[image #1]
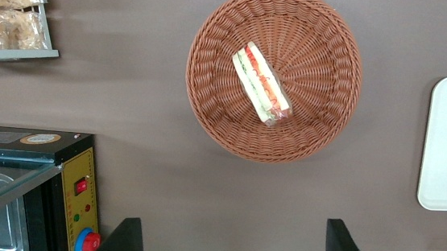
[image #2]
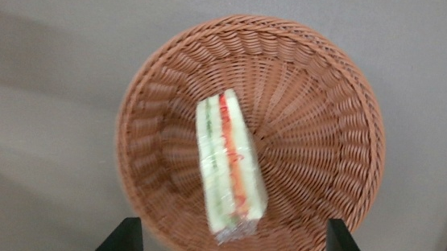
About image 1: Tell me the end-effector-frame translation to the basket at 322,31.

12.0 cm to the right, 14.4 cm up, 39.3 cm forward.

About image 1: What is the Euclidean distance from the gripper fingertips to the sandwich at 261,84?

33.7 cm.

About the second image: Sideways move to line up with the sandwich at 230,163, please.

1.5 cm to the left.

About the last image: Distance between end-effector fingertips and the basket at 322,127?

22.9 cm.

